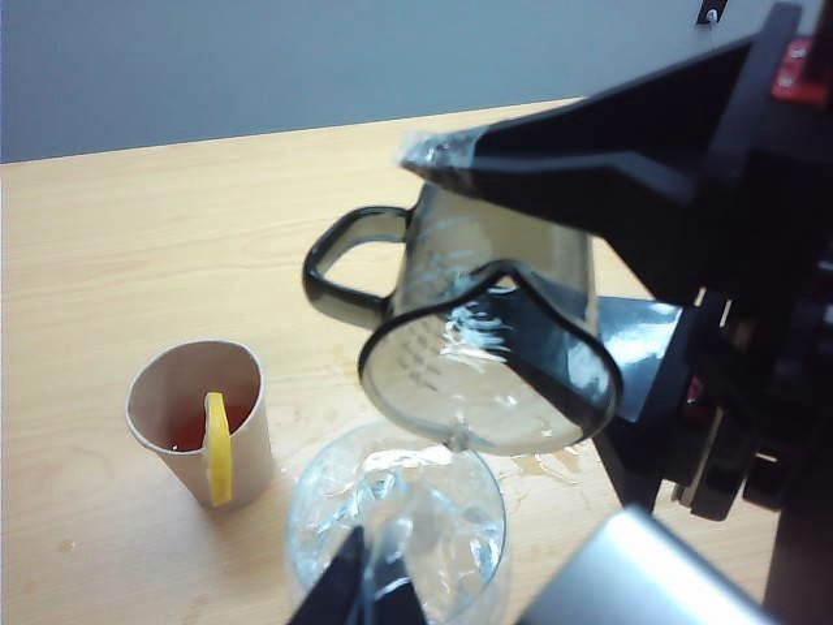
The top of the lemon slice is 12.1 cm above the work surface.
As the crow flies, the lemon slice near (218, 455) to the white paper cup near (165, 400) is 10.2 cm.
